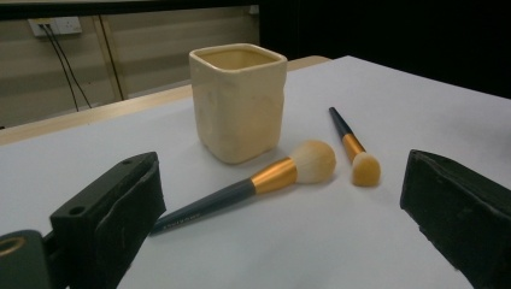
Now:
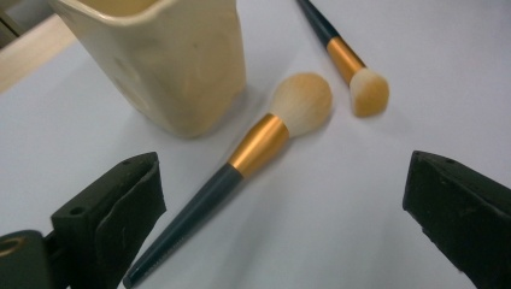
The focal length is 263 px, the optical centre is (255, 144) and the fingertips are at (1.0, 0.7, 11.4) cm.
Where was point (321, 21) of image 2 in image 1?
[342, 124]
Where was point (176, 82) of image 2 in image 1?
[235, 114]
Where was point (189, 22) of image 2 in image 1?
[255, 83]
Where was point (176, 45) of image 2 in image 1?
[243, 92]
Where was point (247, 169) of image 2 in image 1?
[261, 186]
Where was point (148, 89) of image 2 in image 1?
[218, 114]
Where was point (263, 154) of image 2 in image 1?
[276, 180]
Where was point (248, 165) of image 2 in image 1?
[262, 184]
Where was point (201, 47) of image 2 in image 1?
[256, 100]
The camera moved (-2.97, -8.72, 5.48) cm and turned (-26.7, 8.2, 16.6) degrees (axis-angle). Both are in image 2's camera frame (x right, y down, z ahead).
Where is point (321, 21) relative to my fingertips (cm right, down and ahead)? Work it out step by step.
Same point in image 1: (342, 124)
Lens distortion: small
Without the rotation = (342, 124) rotated by (26.7, -8.2, -16.6) degrees = (283, -33)
Shift in y = -33 - 21 = -54 px
Pixels from centre = -33 - 144 = -177 px
Depth = (focal length · move down - pixels from centre · move ahead) / shift = (263 · (-8.72) - (-177) · 5.48) / (-54) = (-2293.36 - (-969.96)) / (-54) = -1323.4 / (-54) = 24.5 cm
Right of the camera ≈ 6.1 cm
Down from the camera ≈ -11.6 cm
From the fingertips = (right, down, depth) - fingertips = (6.1, -11.6, 24.5) - (1.0, 0.7, 11.4) = (5.1, -12.3, 13.1) cm
Between the fingers? no
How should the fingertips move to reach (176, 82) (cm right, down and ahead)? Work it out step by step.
Same point in image 1: (235, 114)
Lens distortion: small
Without the rotation = (235, 114) rotated by (26.7, -8.2, -16.6) degrees = (159, -14)
Shift in y = -14 - 82 = -96 px
Pixels from centre = -14 - 144 = -158 px
Depth = (focal length · move down - pixels from centre · move ahead) / shift = (263 · (-8.72) - (-158) · 5.48) / (-96) = (-2293.36 - (-865.84)) / (-96) = -1427.52 / (-96) = 14.9 cm
Right of the camera = (x - centre x) · depth / focal length = (176 - 255) · 14.9 / 263 = -4.5 cm
Down from the camera = (y - centre y) · depth / focal length = (82 - 144) · 14.9 / 263 = -3.5 cm
From the fingertips = (right, down, depth) - fingertips = (-4.5, -3.5, 14.9) - (1.0, 0.7, 11.4) = (-5.5, -4.2, 3.5) cm
Between the fingers? no
